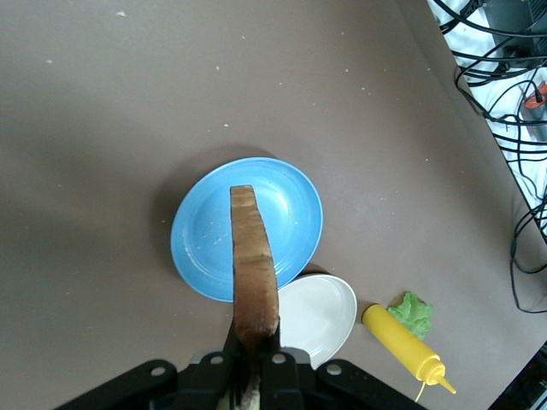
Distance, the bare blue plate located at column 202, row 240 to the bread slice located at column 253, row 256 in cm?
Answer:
~28 centimeters
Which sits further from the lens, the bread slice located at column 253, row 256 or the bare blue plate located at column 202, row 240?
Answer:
The bare blue plate is the farther one.
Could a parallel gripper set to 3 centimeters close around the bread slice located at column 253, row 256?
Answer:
yes
